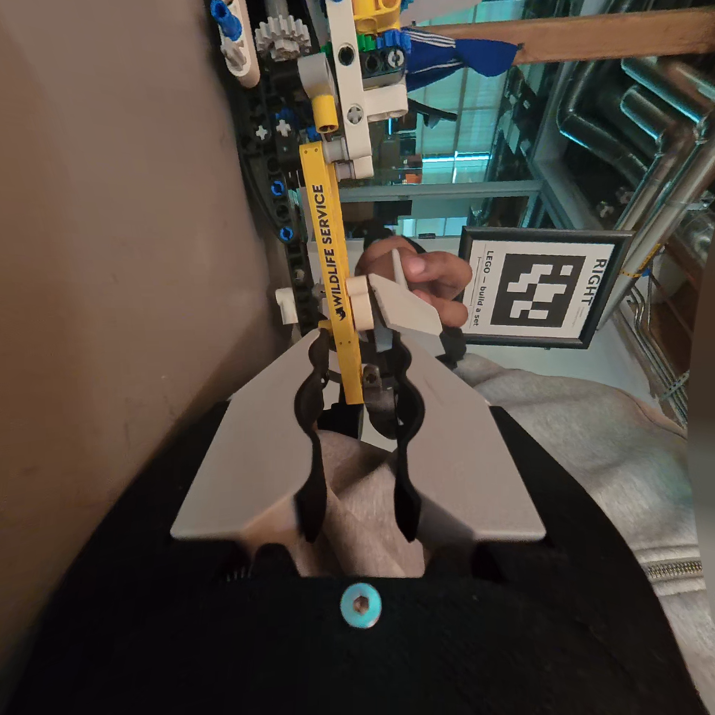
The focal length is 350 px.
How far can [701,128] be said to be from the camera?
72.80 inches

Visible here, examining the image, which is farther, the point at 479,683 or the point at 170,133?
the point at 170,133

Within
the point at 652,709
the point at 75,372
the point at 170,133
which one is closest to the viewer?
the point at 652,709

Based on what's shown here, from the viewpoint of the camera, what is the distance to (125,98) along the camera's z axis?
74 mm

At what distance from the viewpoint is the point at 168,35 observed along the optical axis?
90 millimetres

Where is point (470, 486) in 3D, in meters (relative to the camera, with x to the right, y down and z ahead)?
(0.024, 0.027, 0.070)

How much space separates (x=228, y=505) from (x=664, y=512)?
0.991 feet

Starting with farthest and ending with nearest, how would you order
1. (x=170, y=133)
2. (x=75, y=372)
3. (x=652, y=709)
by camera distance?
(x=170, y=133), (x=75, y=372), (x=652, y=709)

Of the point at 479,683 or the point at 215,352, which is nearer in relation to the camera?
the point at 479,683

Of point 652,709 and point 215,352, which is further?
point 215,352

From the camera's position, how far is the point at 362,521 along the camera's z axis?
0.723 feet

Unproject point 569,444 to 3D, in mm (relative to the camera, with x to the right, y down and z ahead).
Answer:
(179, 74, 282)

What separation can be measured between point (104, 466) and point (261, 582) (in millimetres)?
38

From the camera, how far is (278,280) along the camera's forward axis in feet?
0.573

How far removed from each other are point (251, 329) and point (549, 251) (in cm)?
68.9

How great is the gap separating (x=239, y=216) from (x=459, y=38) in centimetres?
277.7

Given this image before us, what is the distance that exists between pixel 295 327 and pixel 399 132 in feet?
19.345

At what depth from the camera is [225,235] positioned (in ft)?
0.387

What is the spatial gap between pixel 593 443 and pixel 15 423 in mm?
343

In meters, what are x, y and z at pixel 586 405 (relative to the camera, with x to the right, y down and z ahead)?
(0.206, 0.044, 0.303)

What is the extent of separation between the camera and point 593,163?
3374 millimetres

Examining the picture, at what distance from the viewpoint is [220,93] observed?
11.6 cm

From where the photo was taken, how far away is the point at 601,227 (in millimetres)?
3005
